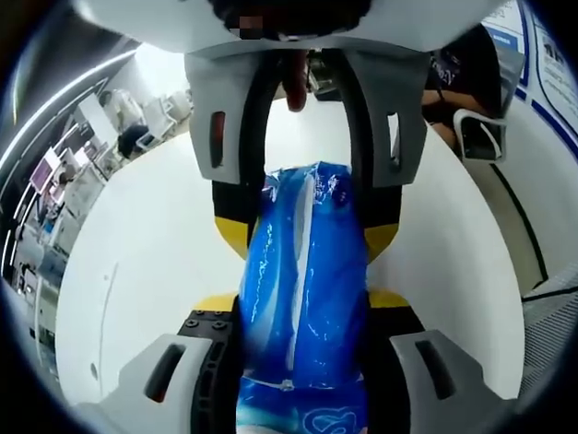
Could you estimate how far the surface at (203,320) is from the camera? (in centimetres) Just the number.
7.2
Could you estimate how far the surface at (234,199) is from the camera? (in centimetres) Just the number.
9.5
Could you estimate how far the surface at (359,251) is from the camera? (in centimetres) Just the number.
9.4
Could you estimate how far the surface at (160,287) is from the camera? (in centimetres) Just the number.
19.1
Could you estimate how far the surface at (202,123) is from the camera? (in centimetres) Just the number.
7.1
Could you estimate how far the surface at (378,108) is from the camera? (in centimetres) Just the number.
5.7
